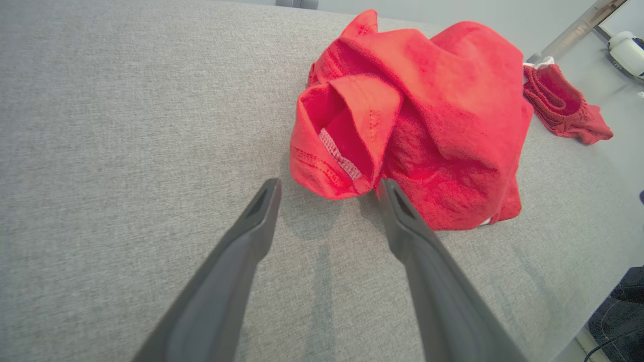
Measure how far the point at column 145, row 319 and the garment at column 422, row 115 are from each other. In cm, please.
about 18.7 centimeters

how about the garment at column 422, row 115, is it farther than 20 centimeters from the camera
no

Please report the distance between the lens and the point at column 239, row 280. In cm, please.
about 6.7 centimeters

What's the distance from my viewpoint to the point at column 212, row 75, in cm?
about 21.6 centimeters

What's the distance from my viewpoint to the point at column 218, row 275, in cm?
about 6.3 centimeters

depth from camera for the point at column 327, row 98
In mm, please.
about 142 millimeters

